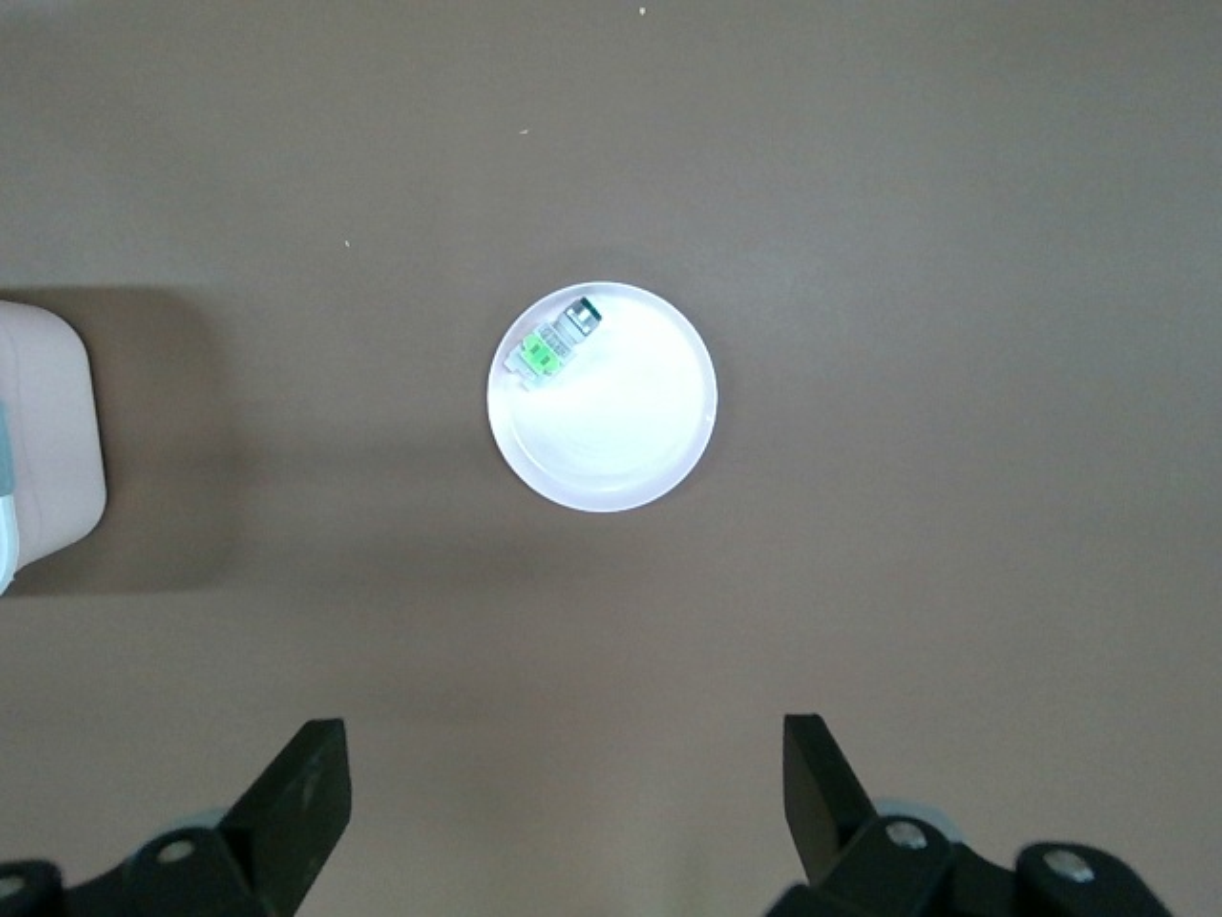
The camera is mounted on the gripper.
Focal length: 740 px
[INFO] the pink plate near [627, 436] width: 18.5 centimeters.
[INFO] the box near [41, 447] distance from the pink plate near [627, 436]: 43.1 centimeters.
